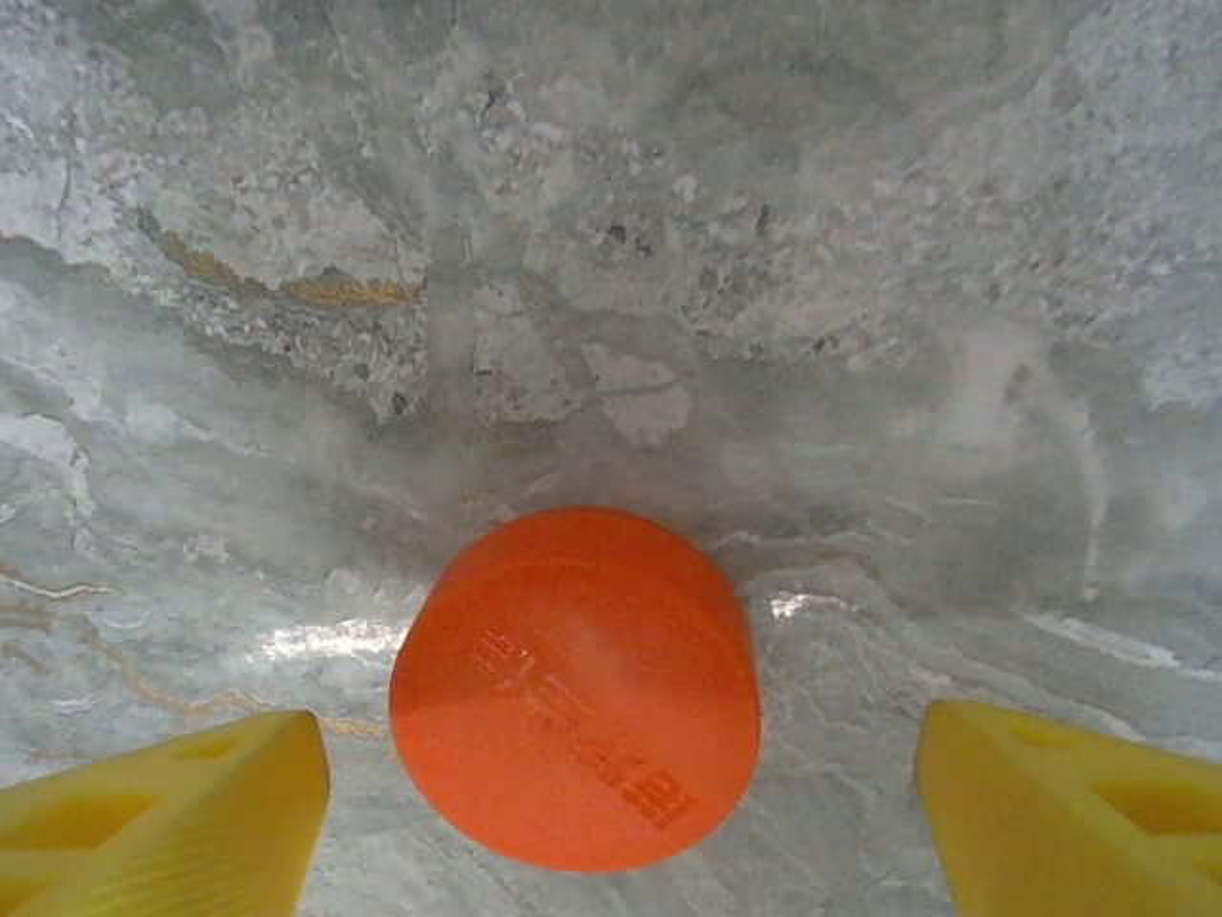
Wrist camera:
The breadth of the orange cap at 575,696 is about 5 centimetres.
